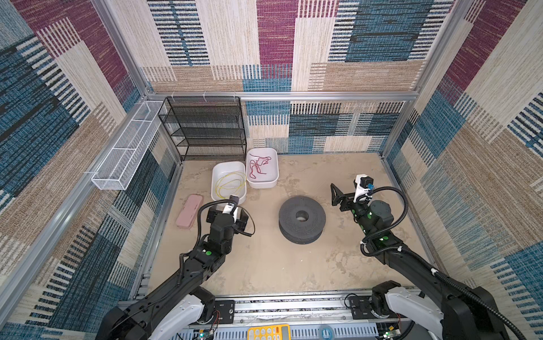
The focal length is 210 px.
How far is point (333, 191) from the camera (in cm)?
77.6
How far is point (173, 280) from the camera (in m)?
0.50
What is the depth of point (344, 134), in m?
1.19
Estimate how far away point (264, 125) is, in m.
1.13
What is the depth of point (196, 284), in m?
0.55
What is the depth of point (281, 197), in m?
1.05
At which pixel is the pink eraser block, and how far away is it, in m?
(192, 205), 0.997 m
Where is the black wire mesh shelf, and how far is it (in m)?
(201, 128), 1.122 m
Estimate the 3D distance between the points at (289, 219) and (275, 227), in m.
0.09
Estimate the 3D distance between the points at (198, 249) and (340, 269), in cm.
54.7
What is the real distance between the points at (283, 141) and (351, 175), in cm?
41.2
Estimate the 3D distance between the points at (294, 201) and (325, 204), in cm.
17.0
